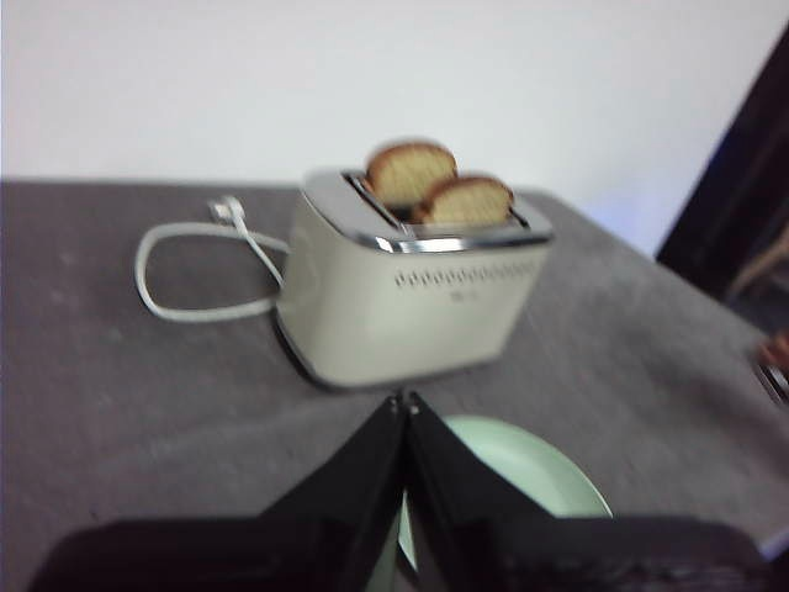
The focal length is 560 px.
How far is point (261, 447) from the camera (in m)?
0.47
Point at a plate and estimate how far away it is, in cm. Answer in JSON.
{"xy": [530, 463], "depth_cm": 51.5}
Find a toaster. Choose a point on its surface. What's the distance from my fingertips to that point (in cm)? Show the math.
Where the fingertips would meet: at (403, 409), depth ≈ 13.3 cm
Toaster: at (407, 302), depth ≈ 48.9 cm
Ahead = object depth - fingertip depth = 48.9 - 13.3 = 35.6 cm
Right of the fingertips ≈ 0.4 cm
Down from the fingertips ≈ -2.1 cm
Distance = √(ahead² + right² + down²) = √(35.6² + 0.4² + (-2.1)²) = 35.7 cm
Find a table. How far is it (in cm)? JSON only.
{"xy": [186, 264], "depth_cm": 65.8}
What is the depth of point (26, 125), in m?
0.68
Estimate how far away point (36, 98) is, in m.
0.67
